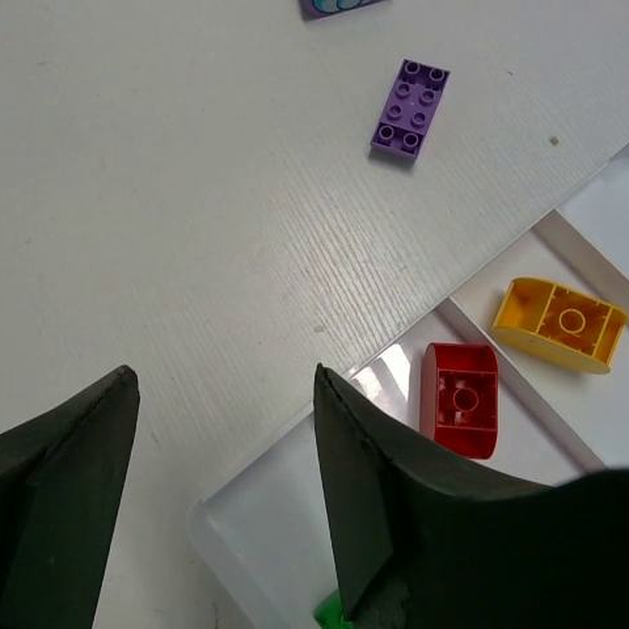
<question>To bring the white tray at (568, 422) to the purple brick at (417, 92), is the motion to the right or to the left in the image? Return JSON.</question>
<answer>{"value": "left"}</answer>
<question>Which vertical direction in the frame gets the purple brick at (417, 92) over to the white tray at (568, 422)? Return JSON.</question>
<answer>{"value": "down"}</answer>
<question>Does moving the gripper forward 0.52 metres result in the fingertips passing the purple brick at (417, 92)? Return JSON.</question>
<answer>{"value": true}</answer>
